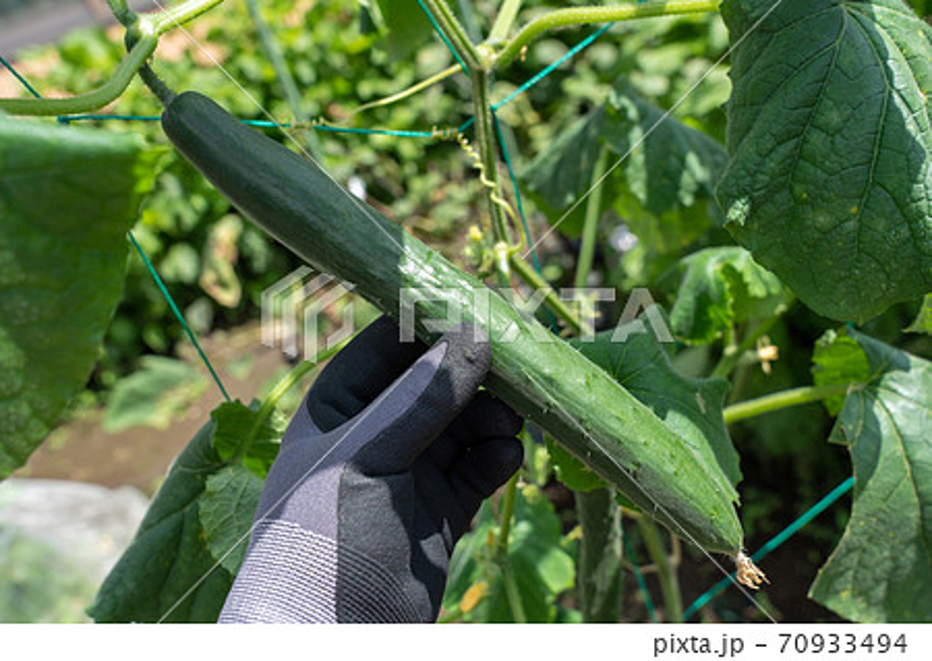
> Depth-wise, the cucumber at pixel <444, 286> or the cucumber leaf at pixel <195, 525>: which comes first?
the cucumber
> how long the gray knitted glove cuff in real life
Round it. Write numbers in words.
seven centimetres
